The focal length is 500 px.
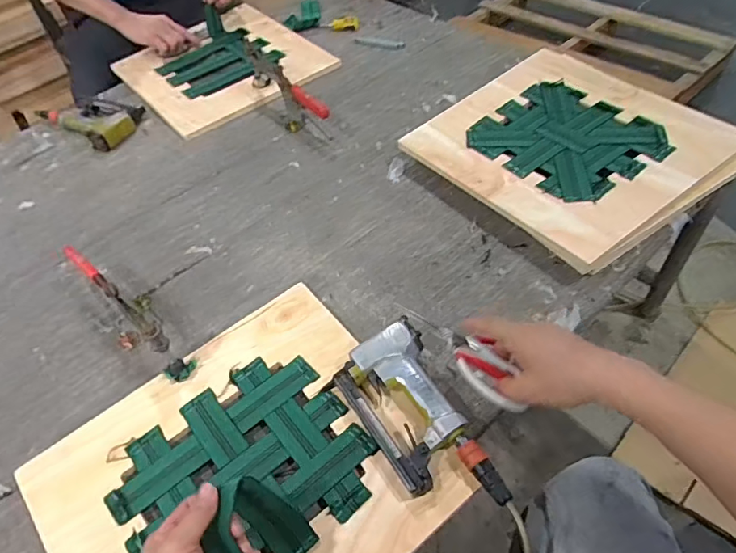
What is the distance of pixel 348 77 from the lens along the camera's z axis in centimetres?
116.7

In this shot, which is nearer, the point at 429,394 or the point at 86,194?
the point at 429,394

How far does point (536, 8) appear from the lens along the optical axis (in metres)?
2.19

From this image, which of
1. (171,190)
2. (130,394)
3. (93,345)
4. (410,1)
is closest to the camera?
(130,394)

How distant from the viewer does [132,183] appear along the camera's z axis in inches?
40.17

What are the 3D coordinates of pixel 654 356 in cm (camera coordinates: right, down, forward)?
(71.7, 20.2, 121.0)

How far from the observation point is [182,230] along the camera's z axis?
91.5 centimetres

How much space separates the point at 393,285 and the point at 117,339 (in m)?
0.42

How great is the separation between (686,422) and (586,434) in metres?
0.78

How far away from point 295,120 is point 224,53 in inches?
13.02

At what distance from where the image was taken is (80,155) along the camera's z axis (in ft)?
3.60

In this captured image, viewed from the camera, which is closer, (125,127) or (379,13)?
(125,127)

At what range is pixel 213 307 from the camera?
794 mm

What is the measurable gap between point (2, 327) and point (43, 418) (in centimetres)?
21.0

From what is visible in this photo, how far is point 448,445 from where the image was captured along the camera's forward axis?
1.868ft

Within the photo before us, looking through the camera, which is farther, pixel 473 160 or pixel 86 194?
pixel 86 194

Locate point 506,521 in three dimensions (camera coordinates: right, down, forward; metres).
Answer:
(0.280, 0.494, 0.969)

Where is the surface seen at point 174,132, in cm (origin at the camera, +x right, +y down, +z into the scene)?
(-40.4, -29.7, 110.7)

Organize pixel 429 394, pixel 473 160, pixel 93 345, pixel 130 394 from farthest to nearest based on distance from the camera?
pixel 473 160 → pixel 93 345 → pixel 130 394 → pixel 429 394

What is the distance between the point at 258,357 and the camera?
699 millimetres

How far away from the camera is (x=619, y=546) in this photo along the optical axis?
488mm

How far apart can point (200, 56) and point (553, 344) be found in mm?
1167

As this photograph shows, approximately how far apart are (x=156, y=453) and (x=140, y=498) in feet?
0.18
